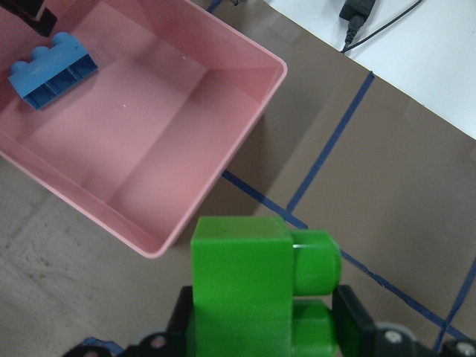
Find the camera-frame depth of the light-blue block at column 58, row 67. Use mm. Roughly 418 mm from the viewpoint.
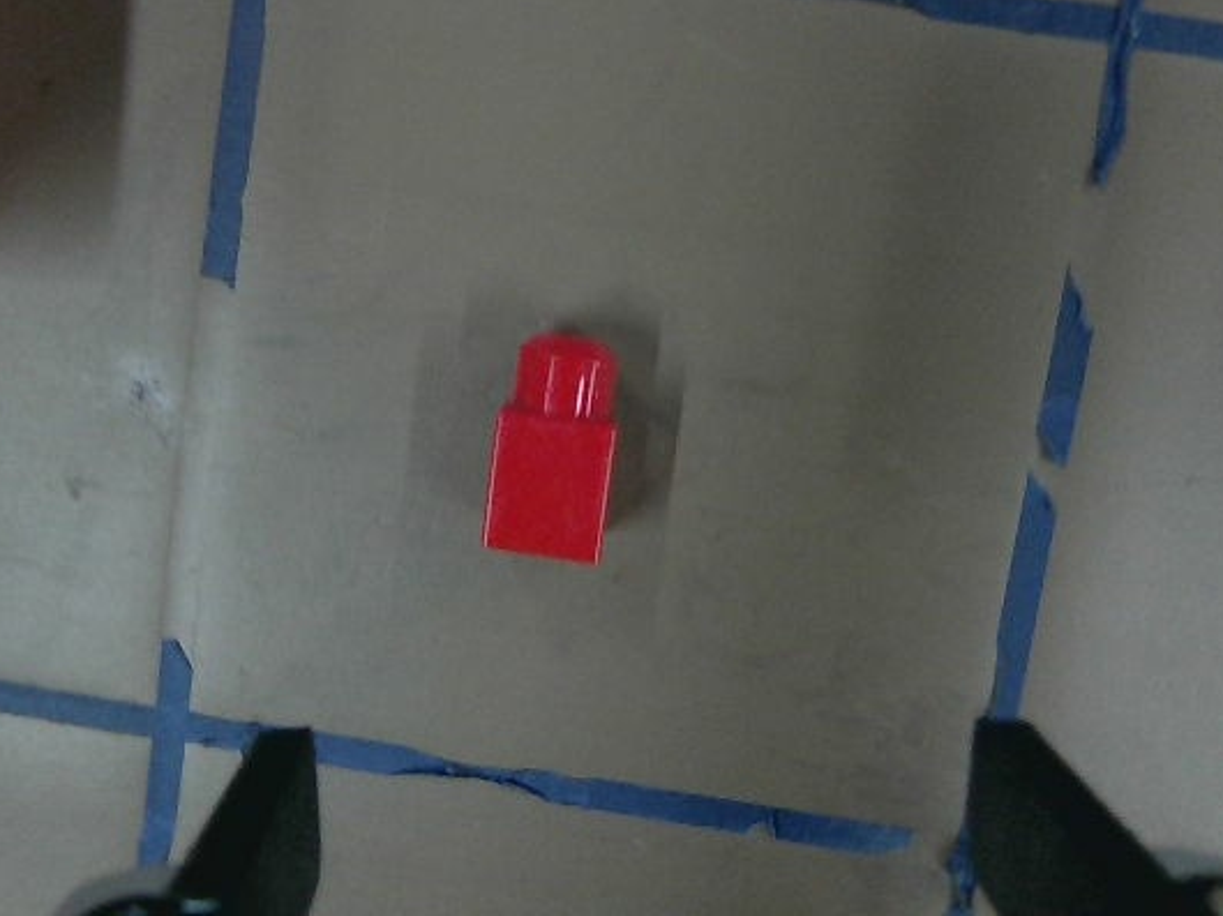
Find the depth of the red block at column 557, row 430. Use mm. Roughly 271 mm from the viewpoint.
